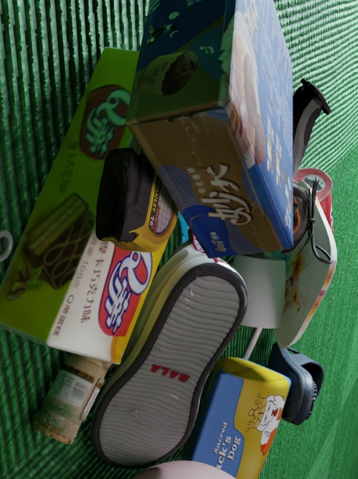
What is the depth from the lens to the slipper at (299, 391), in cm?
97.3
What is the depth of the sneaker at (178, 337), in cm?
61.2
